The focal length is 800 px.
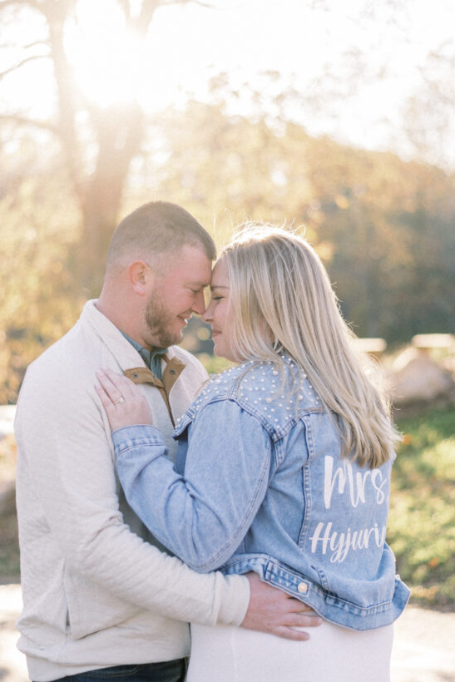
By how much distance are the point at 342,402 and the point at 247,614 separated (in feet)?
2.00

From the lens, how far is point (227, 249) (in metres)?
2.43

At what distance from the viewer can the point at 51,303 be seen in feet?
33.8

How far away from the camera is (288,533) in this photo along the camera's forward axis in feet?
6.91

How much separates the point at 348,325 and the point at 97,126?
698cm

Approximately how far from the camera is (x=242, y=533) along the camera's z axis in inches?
80.1

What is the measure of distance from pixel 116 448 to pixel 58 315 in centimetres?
843

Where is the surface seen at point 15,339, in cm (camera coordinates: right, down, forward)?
(-306, -2, 1156)

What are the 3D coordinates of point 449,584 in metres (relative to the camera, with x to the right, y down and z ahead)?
(1.80, 1.97, 6.49)

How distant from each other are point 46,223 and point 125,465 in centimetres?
894

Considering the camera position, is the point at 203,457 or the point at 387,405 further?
the point at 387,405

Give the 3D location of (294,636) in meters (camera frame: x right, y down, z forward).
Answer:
(0.17, 0.76, 2.07)

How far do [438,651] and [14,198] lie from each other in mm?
8432

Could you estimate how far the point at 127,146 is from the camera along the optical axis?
354 inches

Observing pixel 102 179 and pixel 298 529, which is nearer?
pixel 298 529

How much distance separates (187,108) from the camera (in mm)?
9189

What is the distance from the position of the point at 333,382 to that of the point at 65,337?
85 centimetres

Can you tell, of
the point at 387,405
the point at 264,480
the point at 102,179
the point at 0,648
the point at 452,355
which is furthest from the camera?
the point at 452,355

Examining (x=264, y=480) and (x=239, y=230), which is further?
(x=239, y=230)

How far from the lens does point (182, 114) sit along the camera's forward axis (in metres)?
9.35

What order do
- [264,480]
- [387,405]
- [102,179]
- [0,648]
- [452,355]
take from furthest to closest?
[452,355] > [102,179] > [0,648] > [387,405] > [264,480]

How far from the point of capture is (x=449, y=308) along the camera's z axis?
34869 mm

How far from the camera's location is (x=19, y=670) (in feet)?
15.8
